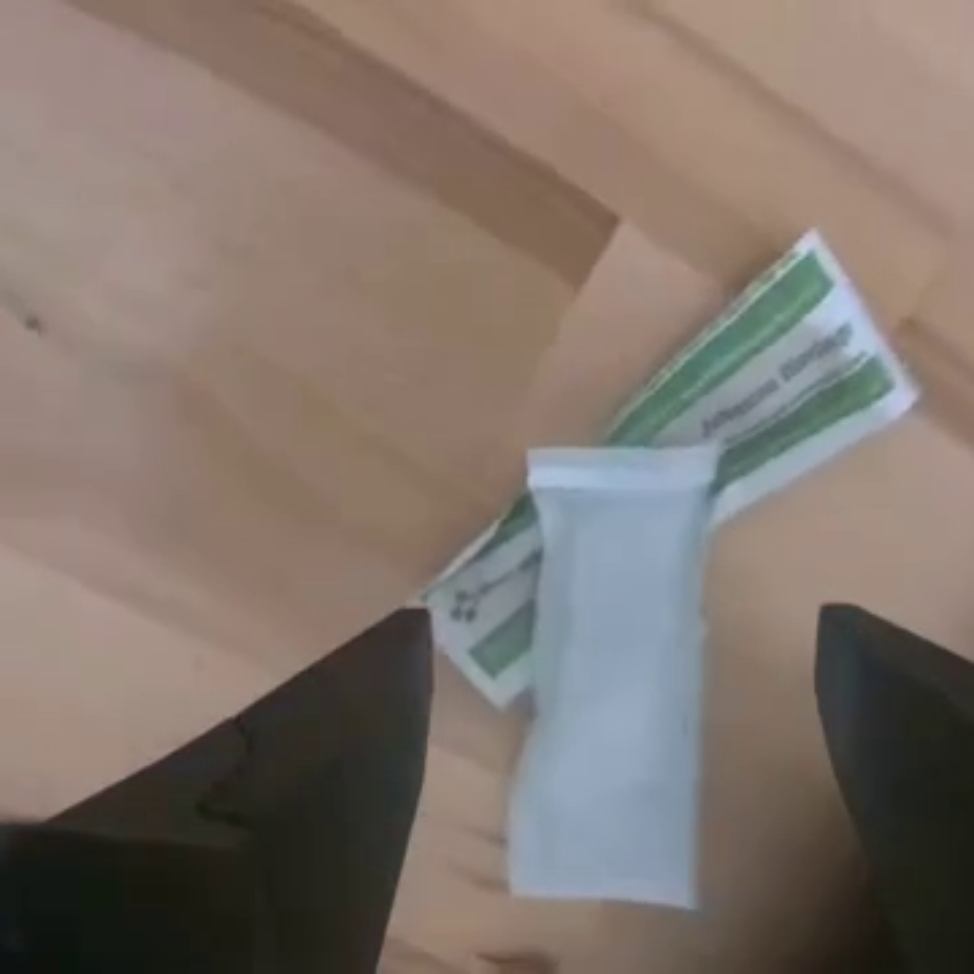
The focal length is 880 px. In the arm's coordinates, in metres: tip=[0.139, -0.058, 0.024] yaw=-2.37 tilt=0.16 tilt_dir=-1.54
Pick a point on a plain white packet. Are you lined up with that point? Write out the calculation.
Plain white packet: pixel (612, 680)
Spot straight below the gripper: (591, 542)
Offset right in the picture ~ 0.005 m
Offset up in the picture ~ -0.025 m
Picture right, in the arm's axes = (cos(yaw), sin(yaw)) = (cos(-2.37), sin(-2.37)) = (-0.717, -0.697)
Picture up, in the arm's axes = (-sin(yaw), cos(yaw)) = (0.697, -0.717)
Move = offset right * picture right + offset up * picture up = 0.005 * (-0.717, -0.697) + (-0.025) * (0.697, -0.717) = (-0.021, 0.014) m
New position = tip + move = (0.139, -0.058) + (-0.021, 0.014) = (0.118, -0.044) m
Length of the move = sqrt((-0.021)**2 + 0.014**2) = 0.025 m
Lined up (within 0.02 m)? 0.025 >= 0.02, so no
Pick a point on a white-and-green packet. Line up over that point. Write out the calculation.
White-and-green packet: pixel (734, 393)
Spot straight below the gripper: (591, 542)
Offset right in the picture ~ 0.024 m
Offset up in the picture ~ 0.025 m
Picture right, in the arm's axes = (cos(yaw), sin(yaw)) = (cos(-2.37), sin(-2.37)) = (-0.717, -0.697)
Picture up, in the arm's axes = (-sin(yaw), cos(yaw)) = (0.697, -0.717)
Move = offset right * picture right + offset up * picture up = 0.024 * (-0.717, -0.697) + 0.025 * (0.697, -0.717) = (0.000, -0.035) m
New position = tip + move = (0.139, -0.058) + (0.000, -0.035) = (0.139, -0.093) m
Length of the move = sqrt(0.000**2 + (-0.035)**2) = 0.035 m
Lined up before the move (within 0.02 m)? 0.035 >= 0.02, so no
